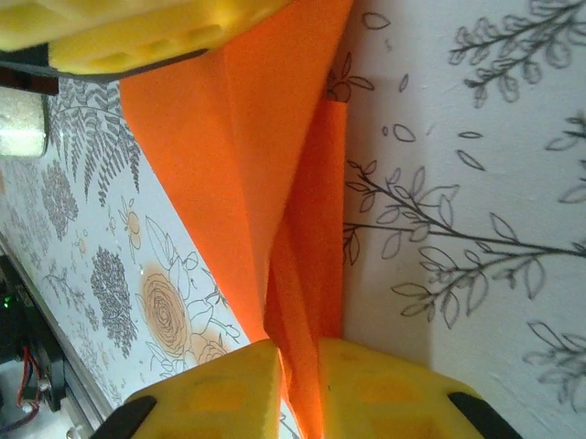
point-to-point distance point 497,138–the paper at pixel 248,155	56 millimeters
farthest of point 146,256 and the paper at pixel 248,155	Point 146,256
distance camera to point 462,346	71 millimeters
